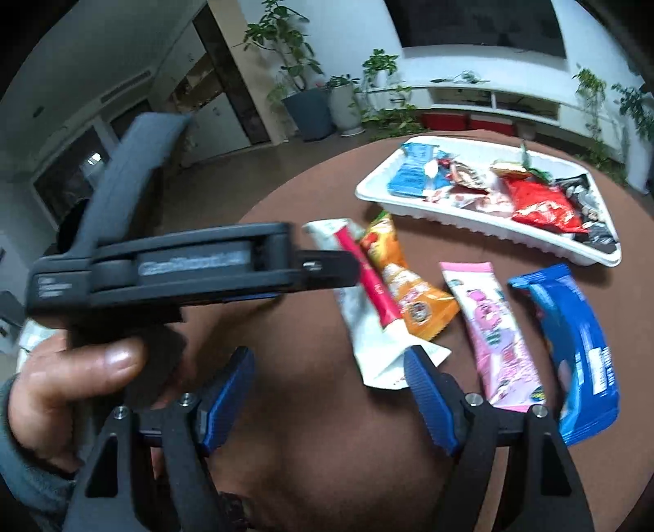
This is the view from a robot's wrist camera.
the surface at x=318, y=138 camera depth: 225.8 cm.
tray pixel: x=451, y=213
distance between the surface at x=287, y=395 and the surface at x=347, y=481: 7.2 cm.
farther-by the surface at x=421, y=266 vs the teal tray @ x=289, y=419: Teal tray not found.
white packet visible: True.
